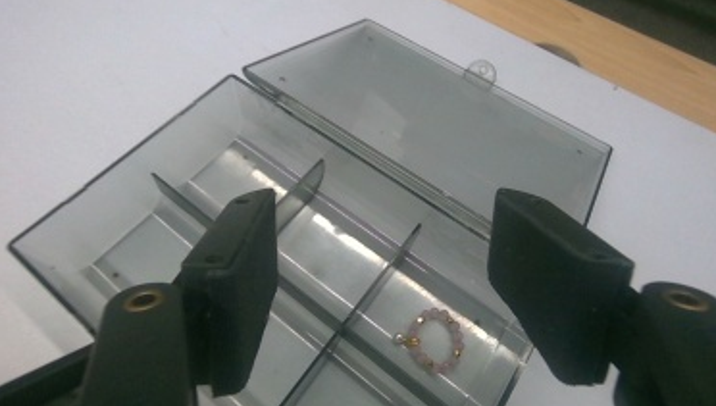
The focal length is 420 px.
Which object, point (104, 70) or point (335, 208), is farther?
point (104, 70)

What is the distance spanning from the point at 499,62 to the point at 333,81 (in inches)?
4.54

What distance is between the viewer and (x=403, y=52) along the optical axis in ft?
0.937

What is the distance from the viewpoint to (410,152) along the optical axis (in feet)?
0.805

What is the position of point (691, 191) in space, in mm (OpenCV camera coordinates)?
(193, -7, 250)

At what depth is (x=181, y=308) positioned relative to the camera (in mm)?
62

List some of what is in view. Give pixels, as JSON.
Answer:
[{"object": "small bead bracelet", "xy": [432, 339]}, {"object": "smoky clear divided box", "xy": [126, 218]}]

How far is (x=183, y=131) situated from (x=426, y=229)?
0.127m

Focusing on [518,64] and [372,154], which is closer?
[372,154]

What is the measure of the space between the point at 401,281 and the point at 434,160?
0.076 meters

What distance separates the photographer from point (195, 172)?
226 millimetres

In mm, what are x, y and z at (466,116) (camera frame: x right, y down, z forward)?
(67, -54, 262)

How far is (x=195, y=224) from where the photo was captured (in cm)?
21.4

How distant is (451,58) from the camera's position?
0.945ft

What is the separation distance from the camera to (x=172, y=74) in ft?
0.873

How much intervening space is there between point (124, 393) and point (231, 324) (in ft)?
0.073

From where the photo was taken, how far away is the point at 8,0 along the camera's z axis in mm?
291
